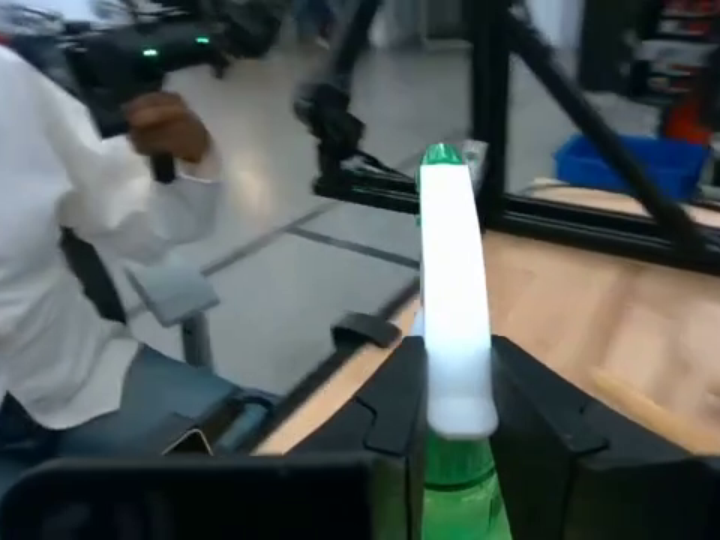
Measure the surface at (657,363) to the green spray bottle at (450,285), straight line. Give it in mm. Say it as you would aloud.
Three hundred twenty-seven millimetres.
Work out how far the green spray bottle at (450,285) is from the camera's viewpoint. Give it in mm. Say it as you would aloud.
One hundred eleven millimetres.
Please tell me the depth of the surface at (662,374) as seen from the camera. Give it in mm. Say it as you would aloud.
Three hundred forty-four millimetres.
Checking: how far is the surface at (555,198) from my camera right now? Give it in mm. Say it as you would aloud.
Five hundred eighty-three millimetres.
Find out if the surface at (444,360) is farther than 200 millimetres from the camera
Answer yes or no.
No.
Roughly how far is the surface at (639,330) from the surface at (662,374) in the actual scene? Give it in mm. Say it as you would aloud.
Fifty-three millimetres.
Which is more close to camera, the surface at (212,270) or the surface at (657,363)?
The surface at (657,363).
Need depth of the surface at (105,35) from the camera. Give it in mm. Say it as you would aloud.
Four hundred eighty millimetres.
